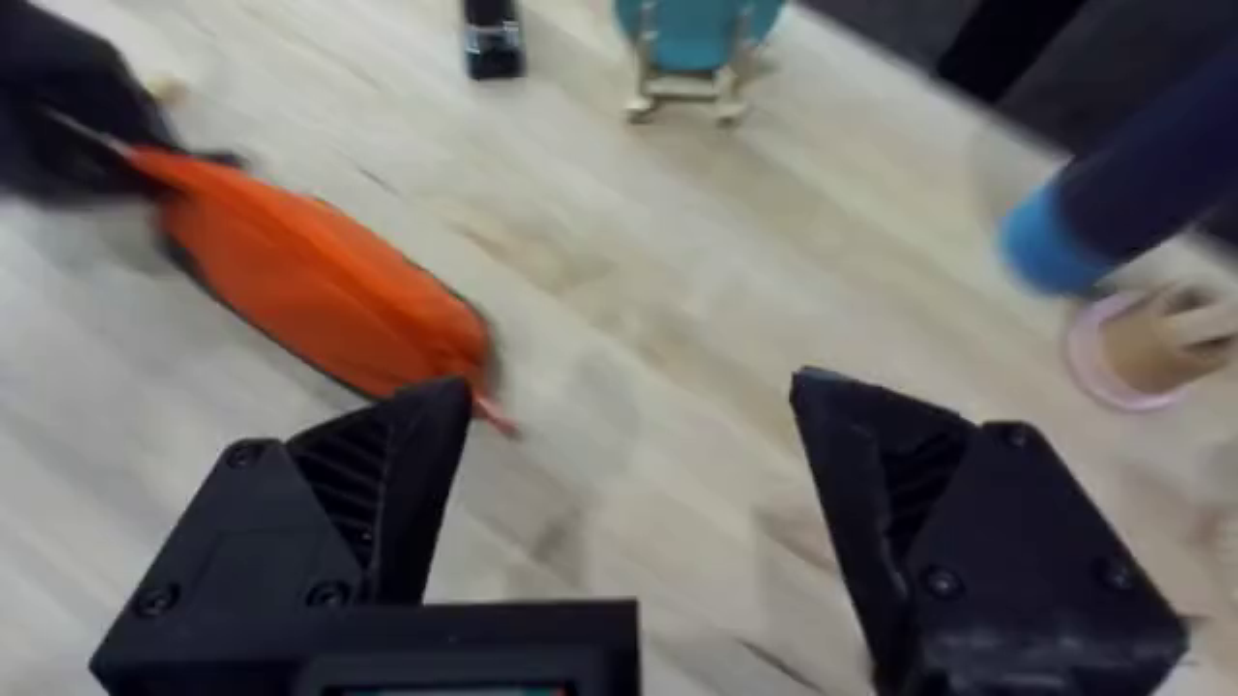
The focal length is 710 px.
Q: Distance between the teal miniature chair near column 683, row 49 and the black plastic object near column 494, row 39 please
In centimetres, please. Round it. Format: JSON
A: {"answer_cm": 14}
